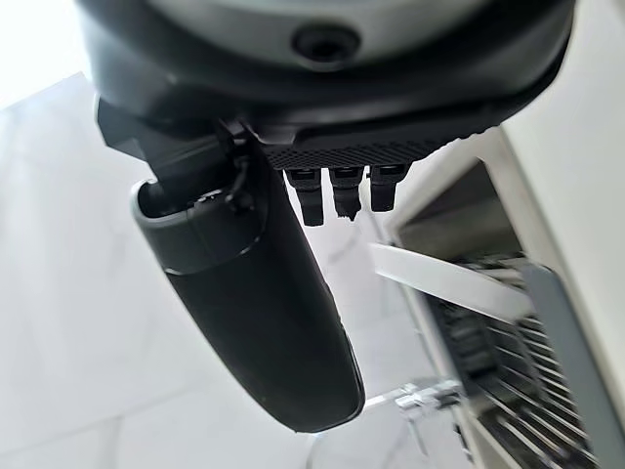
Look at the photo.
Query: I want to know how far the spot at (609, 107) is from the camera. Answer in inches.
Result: 4.3
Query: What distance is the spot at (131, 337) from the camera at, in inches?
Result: 22.8
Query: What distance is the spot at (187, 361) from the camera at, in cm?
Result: 57.4
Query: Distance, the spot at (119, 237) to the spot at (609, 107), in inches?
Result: 28.2
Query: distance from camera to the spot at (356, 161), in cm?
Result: 8.9
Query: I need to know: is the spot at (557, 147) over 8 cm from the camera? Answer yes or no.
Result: Yes
